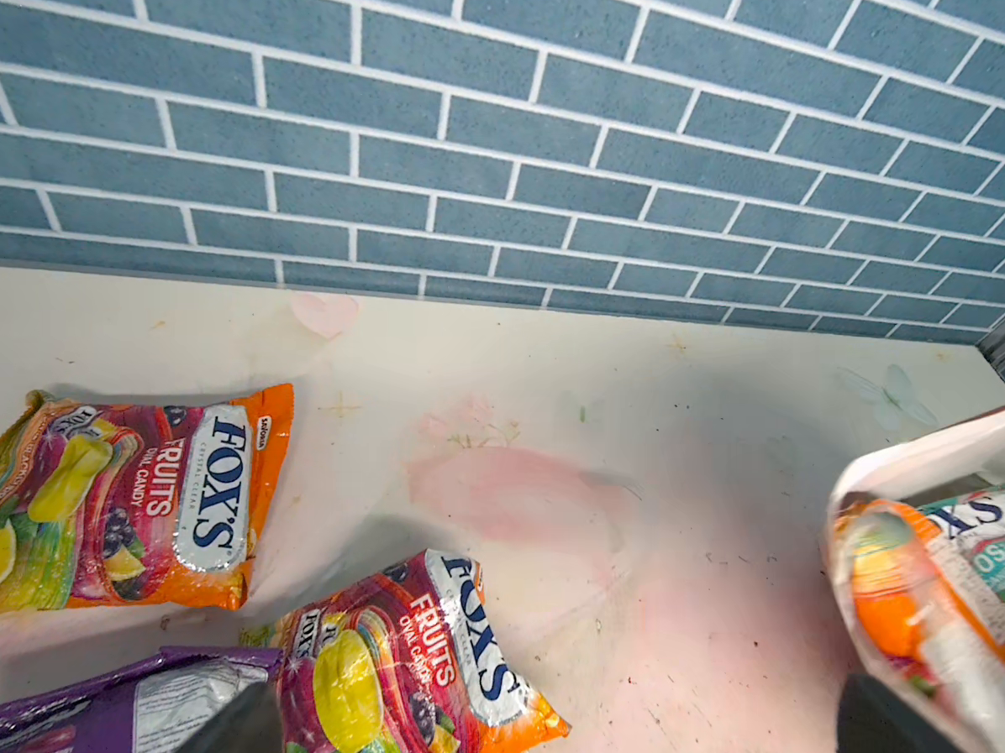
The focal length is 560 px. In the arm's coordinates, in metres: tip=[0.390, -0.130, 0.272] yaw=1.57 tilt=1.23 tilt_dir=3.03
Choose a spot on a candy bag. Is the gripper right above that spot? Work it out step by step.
Candy bag: pixel (116, 506)
Where the gripper would land: below the picture
Error right in the picture ≈ -0.173 m
Error up in the picture ≈ 0.133 m
Picture right, in the arm's axes = (cos(yaw), sin(yaw)) = (cos(1.57), sin(1.57)) = (0.001, 1.000)
Picture up, in the arm's axes = (-sin(yaw), cos(yaw)) = (-1.000, 0.001)
Move = error right · picture right + error up · picture up = -0.173 · (0.001, 1.000) + 0.133 · (-1.000, 0.001) = (-0.133, -0.173) m
Target = tip + move = (0.390, -0.130) + (-0.133, -0.173) = (0.257, -0.303) m
Distance to move = √((-0.133)² + (-0.173)²) = 0.218 m
Lined up (within 0.02 m)? 0.218 ≥ 0.02, so no
